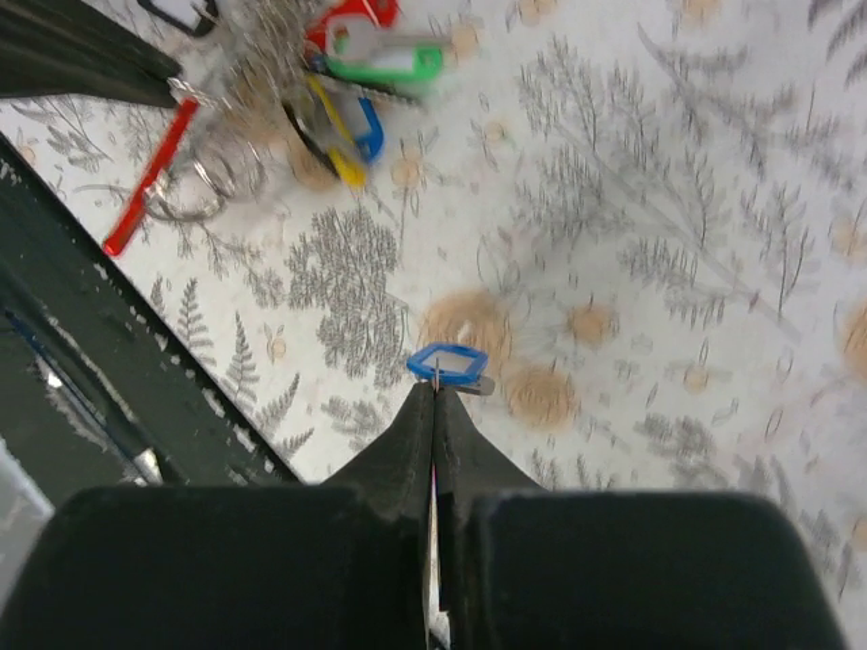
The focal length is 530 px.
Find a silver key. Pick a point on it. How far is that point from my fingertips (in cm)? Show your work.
Where the fingertips would meet: pixel (435, 397), depth ≈ 14.9 cm
Silver key: pixel (354, 39), depth ≈ 22.7 cm
Ahead = object depth − fingertip depth = 22.7 − 14.9 = 7.8 cm
Right of the fingertips ≈ -3.6 cm
Down from the fingertips ≈ -14.4 cm
Total distance = √(ahead² + right² + down²) = √(7.8² + (-3.6)² + (-14.4)²) = 16.8 cm
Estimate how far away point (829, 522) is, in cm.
21.0
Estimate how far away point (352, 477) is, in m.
0.081
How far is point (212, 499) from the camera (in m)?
0.034
